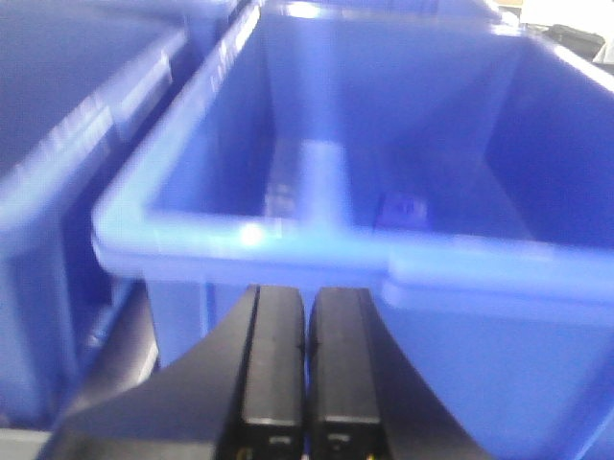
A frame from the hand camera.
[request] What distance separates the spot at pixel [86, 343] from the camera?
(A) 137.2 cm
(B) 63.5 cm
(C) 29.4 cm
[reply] (C)
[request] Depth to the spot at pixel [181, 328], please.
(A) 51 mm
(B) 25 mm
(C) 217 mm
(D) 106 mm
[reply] (C)
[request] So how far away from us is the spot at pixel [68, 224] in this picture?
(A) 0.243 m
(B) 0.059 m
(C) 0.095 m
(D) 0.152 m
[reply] (A)
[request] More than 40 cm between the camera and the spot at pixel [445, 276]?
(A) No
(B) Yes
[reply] (A)
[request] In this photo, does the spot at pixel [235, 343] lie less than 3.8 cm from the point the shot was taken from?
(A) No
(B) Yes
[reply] (A)
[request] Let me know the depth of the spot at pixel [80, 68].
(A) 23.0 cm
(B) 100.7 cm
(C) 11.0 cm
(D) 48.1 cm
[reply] (D)
